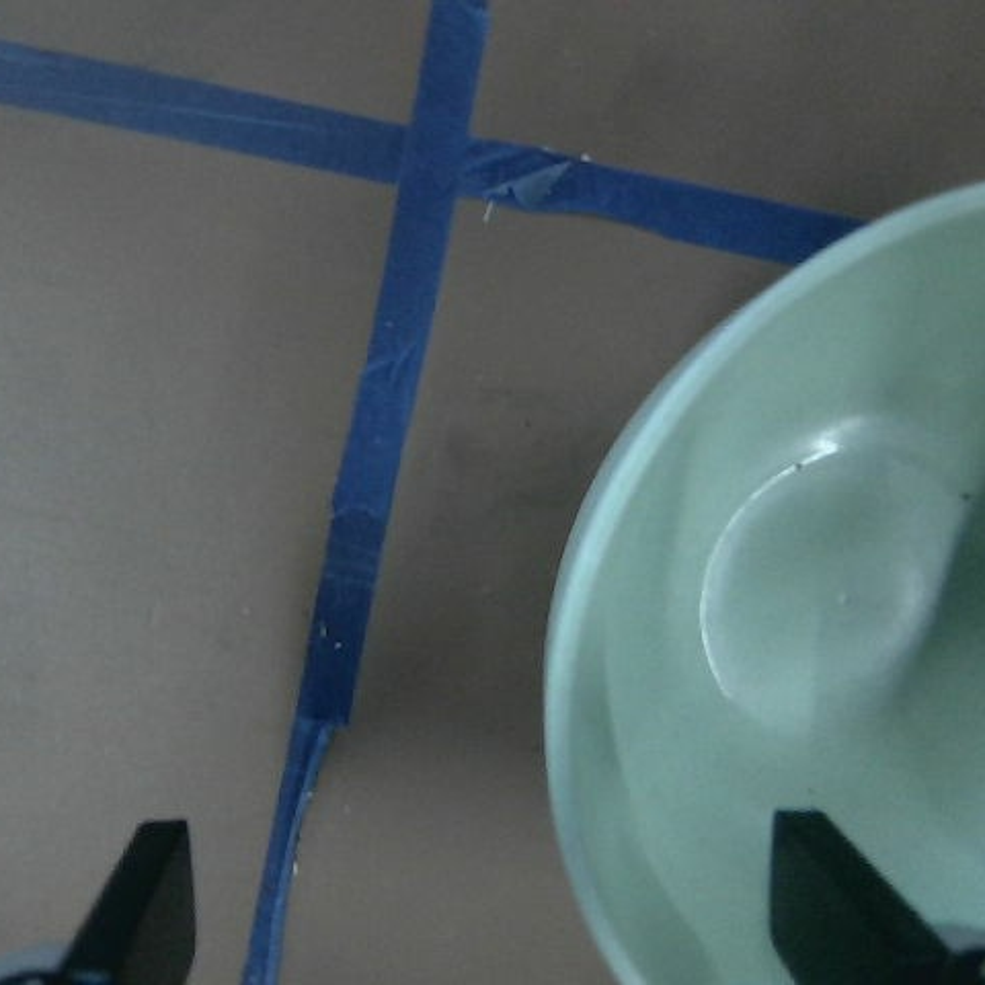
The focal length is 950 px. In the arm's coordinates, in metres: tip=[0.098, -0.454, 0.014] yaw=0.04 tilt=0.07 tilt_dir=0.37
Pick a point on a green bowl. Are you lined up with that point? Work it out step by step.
Green bowl: pixel (803, 616)
Spot straight below the gripper: (459, 784)
Offset right in the picture ≈ 0.064 m
Offset up in the picture ≈ 0.031 m
Picture right, in the arm's axes = (cos(yaw), sin(yaw)) = (cos(0.04), sin(0.04)) = (0.999, 0.040)
Picture up, in the arm's axes = (-sin(yaw), cos(yaw)) = (-0.040, 0.999)
Move = offset right * picture right + offset up * picture up = 0.064 * (0.999, 0.040) + 0.031 * (-0.040, 0.999) = (0.063, 0.034) m
Target = tip + move = (0.098, -0.454) + (0.063, 0.034) = (0.161, -0.420) m
Distance to move = sqrt(0.063^2 + 0.034^2) = 0.072 m
Lined up (within 0.02 m)? 0.072 >= 0.02, so no
